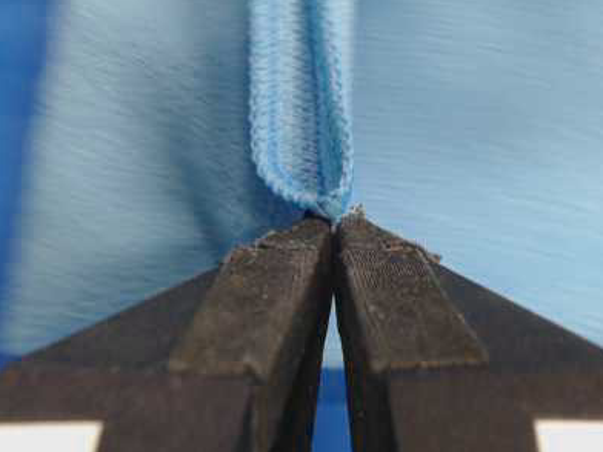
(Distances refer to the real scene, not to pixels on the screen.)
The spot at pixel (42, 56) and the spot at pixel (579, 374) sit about 18.8 centimeters from each other.
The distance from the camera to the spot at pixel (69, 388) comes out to 9.1 centimeters.
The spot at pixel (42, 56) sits 24.6 centimeters from the camera.
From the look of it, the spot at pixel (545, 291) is 20.0 centimeters from the camera.
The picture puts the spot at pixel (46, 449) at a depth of 8.1 centimeters.
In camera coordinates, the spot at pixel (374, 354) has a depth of 10.0 centimeters.
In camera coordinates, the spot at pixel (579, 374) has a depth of 9.1 centimeters.
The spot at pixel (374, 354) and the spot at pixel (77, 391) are 3.0 centimeters apart.
